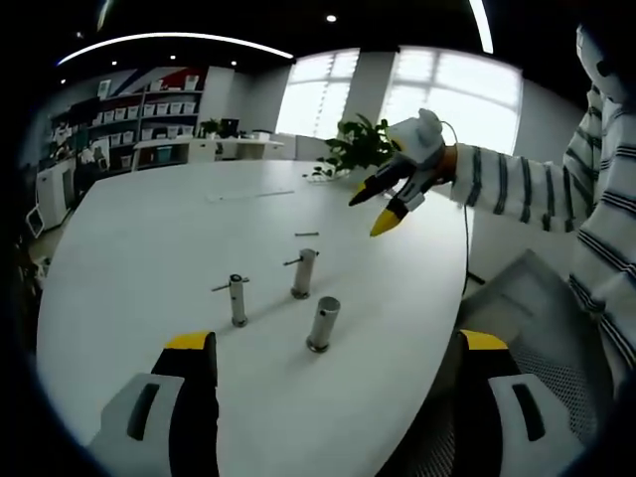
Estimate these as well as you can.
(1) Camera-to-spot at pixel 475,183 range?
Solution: 0.264 m
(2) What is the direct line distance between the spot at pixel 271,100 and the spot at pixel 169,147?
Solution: 2.511 m
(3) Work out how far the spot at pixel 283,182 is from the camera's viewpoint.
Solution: 0.772 m
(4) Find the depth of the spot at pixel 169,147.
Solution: 3.164 m
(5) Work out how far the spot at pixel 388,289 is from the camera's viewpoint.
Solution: 0.325 m
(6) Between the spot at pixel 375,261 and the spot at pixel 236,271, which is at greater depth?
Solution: The spot at pixel 375,261
